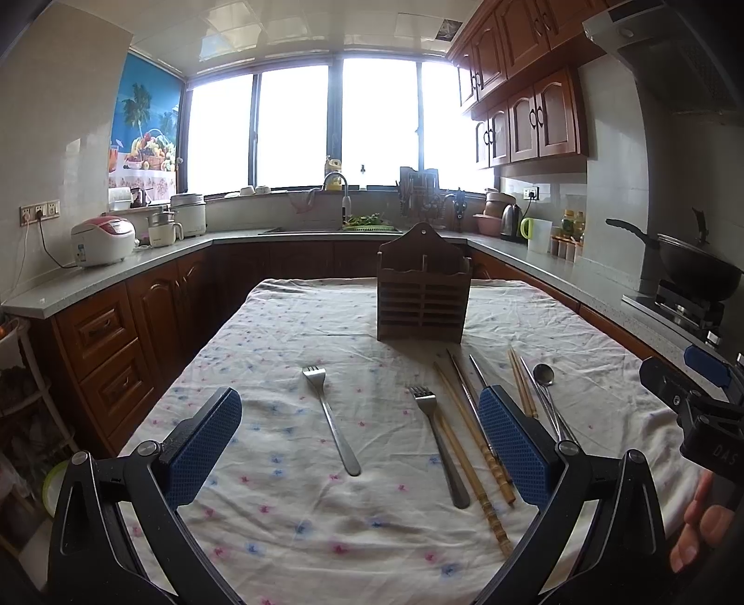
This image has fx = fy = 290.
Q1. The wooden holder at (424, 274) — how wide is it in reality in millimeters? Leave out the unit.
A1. 144

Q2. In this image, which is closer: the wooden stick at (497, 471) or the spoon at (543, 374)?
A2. wooden stick

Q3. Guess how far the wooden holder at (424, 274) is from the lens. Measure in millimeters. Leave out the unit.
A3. 422

